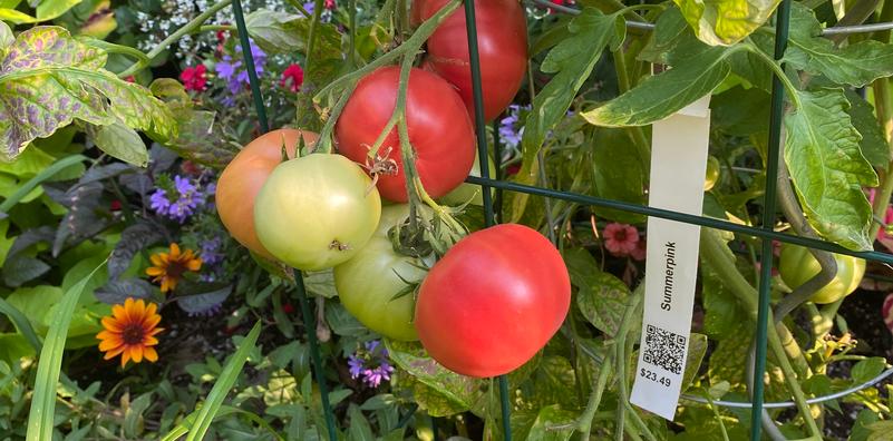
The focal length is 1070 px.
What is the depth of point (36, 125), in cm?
57.2
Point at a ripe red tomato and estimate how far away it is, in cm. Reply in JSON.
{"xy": [493, 301], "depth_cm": 49.4}
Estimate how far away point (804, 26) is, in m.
0.485
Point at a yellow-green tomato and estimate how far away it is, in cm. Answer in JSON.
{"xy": [381, 282], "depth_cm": 53.4}
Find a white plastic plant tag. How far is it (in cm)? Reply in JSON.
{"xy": [670, 257], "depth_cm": 56.4}
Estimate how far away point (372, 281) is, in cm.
53.5
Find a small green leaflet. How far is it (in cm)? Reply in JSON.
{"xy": [566, 75], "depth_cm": 50.3}
